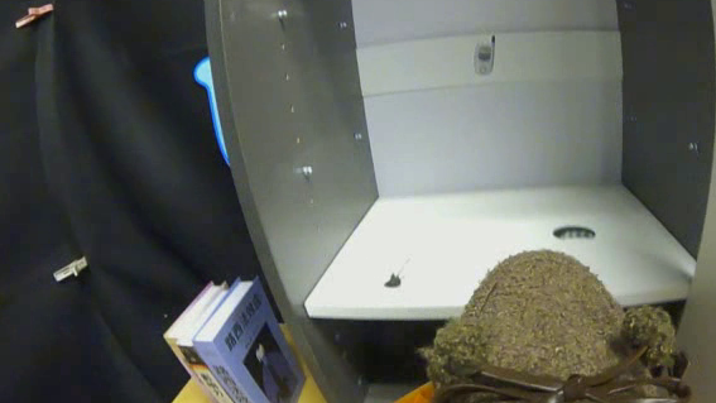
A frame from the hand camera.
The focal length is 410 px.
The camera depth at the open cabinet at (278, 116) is 0.335 meters.
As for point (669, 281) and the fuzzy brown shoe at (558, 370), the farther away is point (669, 281).
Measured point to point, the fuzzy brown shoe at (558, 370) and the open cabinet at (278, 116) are 0.298 meters apart.
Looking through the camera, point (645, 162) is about 0.373 meters away.
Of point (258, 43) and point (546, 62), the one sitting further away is point (546, 62).
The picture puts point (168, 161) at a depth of 0.746 meters.
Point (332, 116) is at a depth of 0.441 meters.
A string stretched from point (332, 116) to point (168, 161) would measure 0.460 meters.
